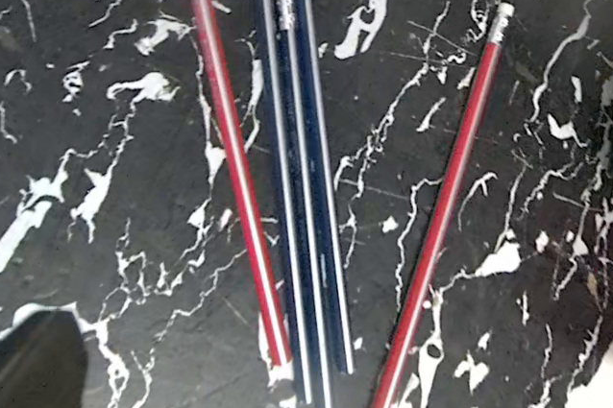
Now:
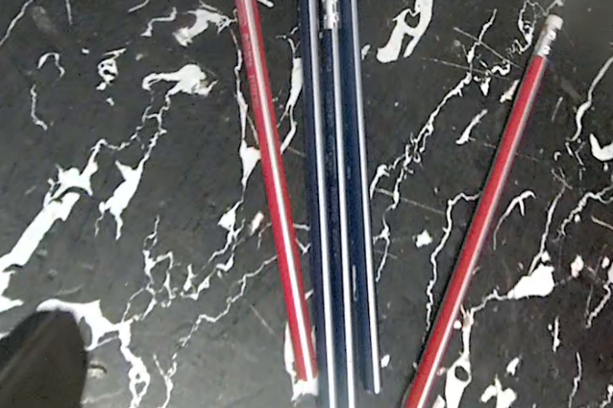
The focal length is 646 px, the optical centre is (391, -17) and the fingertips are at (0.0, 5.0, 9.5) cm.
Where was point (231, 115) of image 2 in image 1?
[195, 118]
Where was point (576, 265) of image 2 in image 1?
[541, 240]
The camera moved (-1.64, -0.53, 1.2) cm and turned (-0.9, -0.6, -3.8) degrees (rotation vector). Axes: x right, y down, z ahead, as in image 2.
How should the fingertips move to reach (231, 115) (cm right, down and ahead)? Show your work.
In image 1: (195, 118)
Lens distortion: small
With the camera's turn undone = (195, 118) rotated by (0.9, 0.6, 3.8) degrees = (195, 94)
Parallax in x = 195 − 231 = -36 px
Pixels from centre = 195 − 391 = -196 px
Depth = (focal length × move right − pixels from centre × move ahead) / parallax = (646 × (-1.64) − (-196) × 1.2) / (-36) = (-1059.44 − (-235.2)) / (-36) = -824.24 / (-36) = 22.9 cm
Right of the camera ≈ -5.6 cm
Down from the camera ≈ 4.4 cm
From the fingertips = (right, down, depth) − fingertips = (-5.6, 4.4, 22.9) − (0.0, 5.0, 9.5) = (-5.6, -0.6, 13.4) cm
Between the fingers? no
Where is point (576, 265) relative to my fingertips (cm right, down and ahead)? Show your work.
In image 1: (541, 240)
Lens distortion: small
With the camera's turn undone = (541, 240) rotated by (0.9, 0.6, 3.8) degrees = (530, 238)
Parallax in x = 530 − 576 = -46 px
Pixels from centre = 530 − 391 = 139 px
Depth = (focal length × move right − pixels from centre × move ahead) / parallax = (646 × (-1.64) − 139 × 1.2) / (-46) = (-1059.44 − 166.8) / (-46) = -1226.24 / (-46) = 26.7 cm
Right of the camera ≈ 7.7 cm
Down from the camera ≈ 10.9 cm
From the fingertips = (right, down, depth) − fingertips = (7.7, 10.9, 26.7) − (0.0, 5.0, 9.5) = (7.7, 5.9, 17.2) cm
Between the fingers? no
